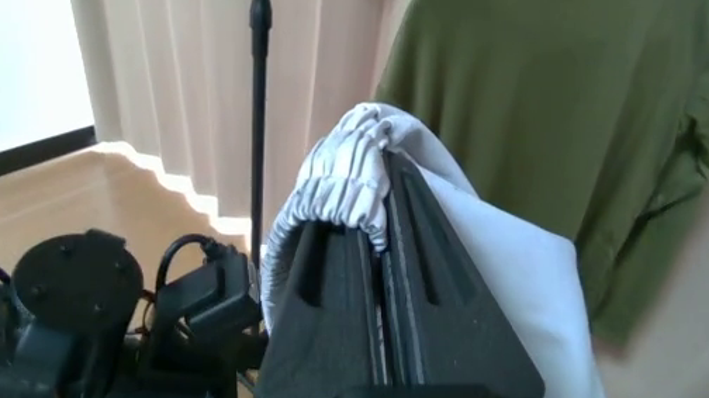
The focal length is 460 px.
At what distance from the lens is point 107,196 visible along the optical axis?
4.505ft

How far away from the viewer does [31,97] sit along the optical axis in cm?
143.2

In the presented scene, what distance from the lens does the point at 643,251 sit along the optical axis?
65.5 cm

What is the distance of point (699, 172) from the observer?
58.5cm

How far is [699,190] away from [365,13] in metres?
0.52

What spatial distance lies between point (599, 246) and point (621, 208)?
6.2 centimetres

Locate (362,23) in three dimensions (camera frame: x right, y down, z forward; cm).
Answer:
(1.3, -28.2, 72.6)

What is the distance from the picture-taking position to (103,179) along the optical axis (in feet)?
4.73

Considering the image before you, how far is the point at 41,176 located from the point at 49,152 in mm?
133

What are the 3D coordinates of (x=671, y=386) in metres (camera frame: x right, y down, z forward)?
(0.502, 0.296, 0.749)

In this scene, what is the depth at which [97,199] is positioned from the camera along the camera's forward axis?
1.36m

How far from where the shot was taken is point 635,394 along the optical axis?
31.12 inches

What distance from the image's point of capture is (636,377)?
30.61 inches

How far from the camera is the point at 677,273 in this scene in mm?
669

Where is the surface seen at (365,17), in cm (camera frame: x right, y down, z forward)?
(1.7, -28.8, 71.8)

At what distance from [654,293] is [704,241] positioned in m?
0.11
